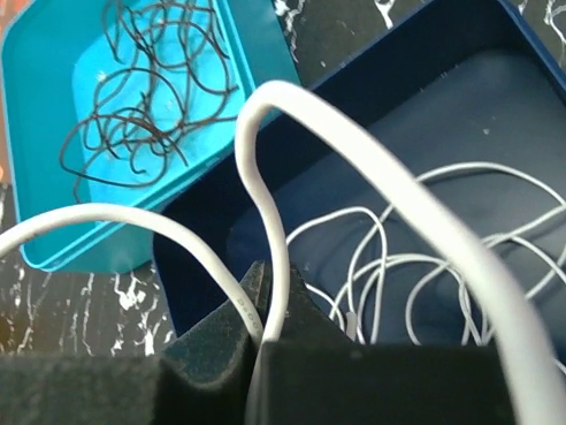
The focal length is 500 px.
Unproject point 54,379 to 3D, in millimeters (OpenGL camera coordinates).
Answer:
(-15, -11, -32)

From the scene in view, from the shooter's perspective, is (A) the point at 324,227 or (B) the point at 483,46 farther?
(A) the point at 324,227

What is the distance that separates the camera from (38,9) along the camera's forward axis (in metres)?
0.343

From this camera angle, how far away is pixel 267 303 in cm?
10.7

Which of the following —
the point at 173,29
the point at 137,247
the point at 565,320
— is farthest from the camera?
the point at 173,29

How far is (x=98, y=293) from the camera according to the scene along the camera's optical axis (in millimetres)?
351

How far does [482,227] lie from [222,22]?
148 millimetres

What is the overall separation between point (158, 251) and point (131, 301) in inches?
4.22

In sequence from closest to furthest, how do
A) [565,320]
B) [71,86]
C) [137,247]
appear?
1. [565,320]
2. [137,247]
3. [71,86]

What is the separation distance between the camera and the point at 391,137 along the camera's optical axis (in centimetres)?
23.7

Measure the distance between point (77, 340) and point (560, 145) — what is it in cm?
32.6

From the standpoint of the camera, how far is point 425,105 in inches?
9.03

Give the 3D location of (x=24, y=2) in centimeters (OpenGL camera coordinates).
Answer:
(-18.9, 15.3, -36.7)

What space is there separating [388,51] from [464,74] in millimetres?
48

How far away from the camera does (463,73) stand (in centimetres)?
22.1

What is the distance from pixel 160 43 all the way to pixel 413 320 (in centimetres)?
24.7

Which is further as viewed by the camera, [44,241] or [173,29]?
[173,29]

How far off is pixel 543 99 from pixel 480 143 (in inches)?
1.18

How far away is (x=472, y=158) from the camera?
21.4cm

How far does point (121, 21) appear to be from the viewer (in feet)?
1.186

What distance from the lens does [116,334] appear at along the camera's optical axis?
33.4cm

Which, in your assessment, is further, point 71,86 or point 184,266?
point 71,86

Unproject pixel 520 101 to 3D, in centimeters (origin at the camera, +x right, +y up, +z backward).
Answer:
(10.0, 4.6, -20.6)
